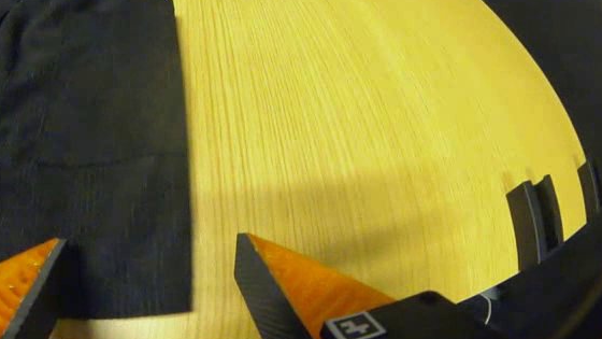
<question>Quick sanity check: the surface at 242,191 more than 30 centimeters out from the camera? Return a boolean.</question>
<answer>False</answer>
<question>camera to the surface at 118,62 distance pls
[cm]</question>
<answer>~18.1 centimeters</answer>
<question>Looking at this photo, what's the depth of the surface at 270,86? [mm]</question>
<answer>~219 millimeters</answer>
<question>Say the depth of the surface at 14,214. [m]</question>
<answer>~0.120 meters</answer>
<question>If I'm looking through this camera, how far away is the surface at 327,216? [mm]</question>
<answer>~183 millimeters</answer>
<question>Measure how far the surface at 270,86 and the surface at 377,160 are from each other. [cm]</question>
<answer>~8.5 centimeters</answer>
